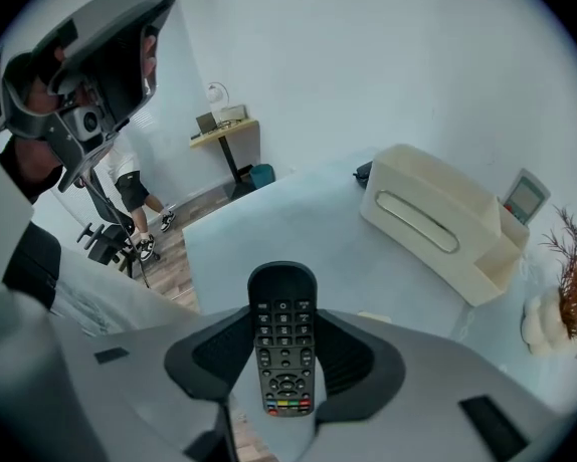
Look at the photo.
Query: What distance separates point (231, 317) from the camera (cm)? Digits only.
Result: 7.9
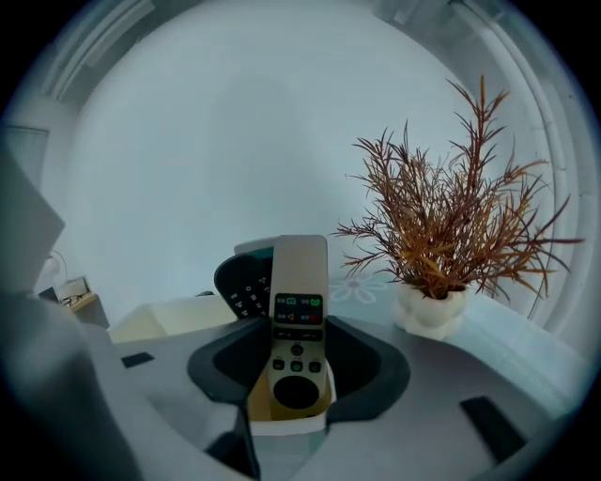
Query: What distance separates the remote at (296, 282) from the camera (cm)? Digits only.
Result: 9.9
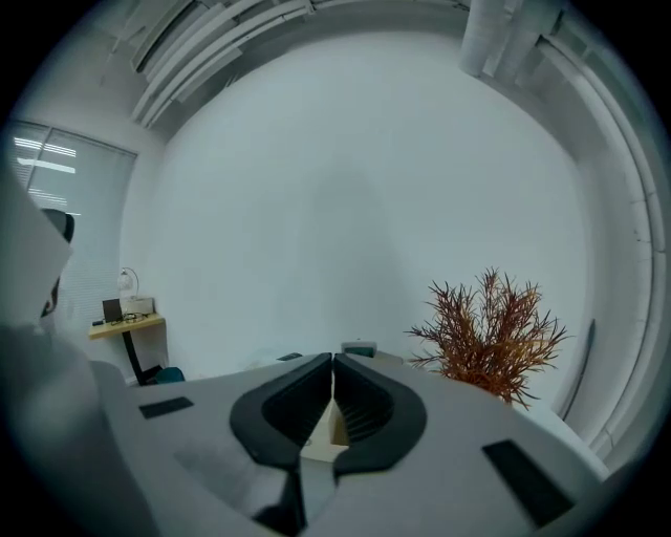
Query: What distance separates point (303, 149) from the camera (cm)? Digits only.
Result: 50.5
